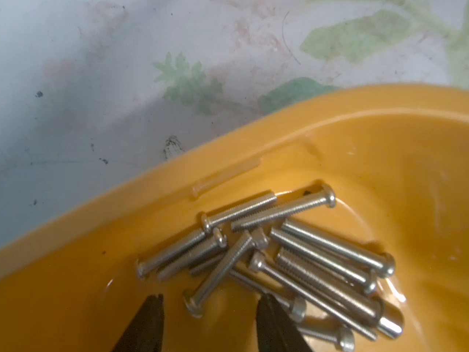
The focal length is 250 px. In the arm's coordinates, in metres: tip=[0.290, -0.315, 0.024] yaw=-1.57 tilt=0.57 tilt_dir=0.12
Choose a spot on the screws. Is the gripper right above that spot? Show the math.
Screws: pixel (260, 261)
Going straight down, the gripper lands at: (210, 293)
Offset right in the image ≈ 0.020 m
Offset up in the image ≈ 0.012 m
Image right, in the arm's axes = (cos(yaw), sin(yaw)) = (cos(-1.57), sin(-1.57)) = (0.001, -1.000)
Image up, in the arm's axes = (-sin(yaw), cos(yaw)) = (1.000, 0.001)
Move = offset right · image right + offset up · image up = 0.020 · (0.001, -1.000) + 0.012 · (1.000, 0.001) = (0.012, -0.020) m
Target = tip + move = (0.290, -0.315) + (0.012, -0.020) = (0.302, -0.335) m
Length of the move = √(0.012² + (-0.020)²) = 0.023 m
Lined up (within 0.02 m)? 0.023 ≥ 0.02, so no
